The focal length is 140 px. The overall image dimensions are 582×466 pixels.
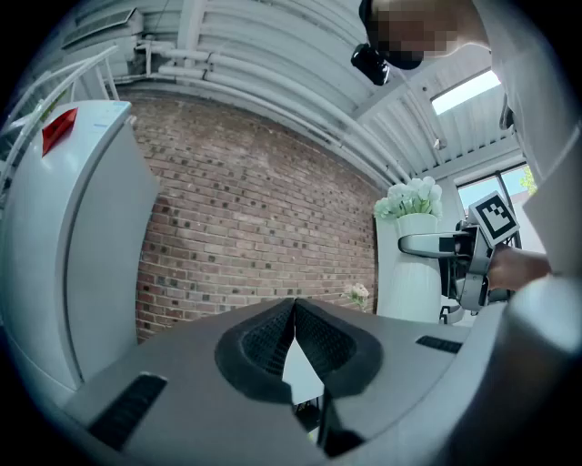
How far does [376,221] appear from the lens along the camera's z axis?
1682mm

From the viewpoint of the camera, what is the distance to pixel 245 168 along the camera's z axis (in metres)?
0.932

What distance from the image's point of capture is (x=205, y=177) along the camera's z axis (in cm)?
78.4

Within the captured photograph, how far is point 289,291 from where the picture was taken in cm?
93.7

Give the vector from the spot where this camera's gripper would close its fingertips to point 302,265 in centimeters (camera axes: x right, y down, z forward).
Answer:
(6.8, 20.4, 92.0)

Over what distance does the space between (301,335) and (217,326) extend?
0.207ft

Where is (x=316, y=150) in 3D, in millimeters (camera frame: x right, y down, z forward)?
(270, -897, 1377)

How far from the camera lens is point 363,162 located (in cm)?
159.0

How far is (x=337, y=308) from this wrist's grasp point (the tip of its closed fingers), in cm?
3.3

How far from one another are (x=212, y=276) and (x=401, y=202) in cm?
89.4

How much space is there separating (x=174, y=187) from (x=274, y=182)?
0.698m

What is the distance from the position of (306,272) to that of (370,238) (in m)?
1.040

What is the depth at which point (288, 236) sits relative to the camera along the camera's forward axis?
3.330 feet

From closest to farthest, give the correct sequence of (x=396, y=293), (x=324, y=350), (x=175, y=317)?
(x=324, y=350) < (x=175, y=317) < (x=396, y=293)

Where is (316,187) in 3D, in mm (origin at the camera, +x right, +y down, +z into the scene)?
(231, -414, 1252)

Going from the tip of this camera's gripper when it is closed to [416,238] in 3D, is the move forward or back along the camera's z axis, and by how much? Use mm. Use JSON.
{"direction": "forward", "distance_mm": 44}

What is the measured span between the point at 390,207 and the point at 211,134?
4.026 feet

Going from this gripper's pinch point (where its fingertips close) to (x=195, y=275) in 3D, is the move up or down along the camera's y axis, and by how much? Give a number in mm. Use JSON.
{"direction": "down", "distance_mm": 197}

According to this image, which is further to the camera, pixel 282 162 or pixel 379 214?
pixel 282 162

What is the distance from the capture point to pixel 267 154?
3.439 feet

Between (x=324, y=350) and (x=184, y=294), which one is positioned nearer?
(x=324, y=350)

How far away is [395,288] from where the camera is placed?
130.4 centimetres

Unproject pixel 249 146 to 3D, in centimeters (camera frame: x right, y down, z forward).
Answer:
(-34.5, -69.1, 97.6)

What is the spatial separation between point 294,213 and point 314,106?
44.88 inches

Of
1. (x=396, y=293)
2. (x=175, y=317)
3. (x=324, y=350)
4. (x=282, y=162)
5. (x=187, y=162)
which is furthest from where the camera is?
(x=396, y=293)

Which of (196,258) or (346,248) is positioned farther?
(346,248)

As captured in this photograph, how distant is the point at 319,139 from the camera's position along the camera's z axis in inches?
56.51
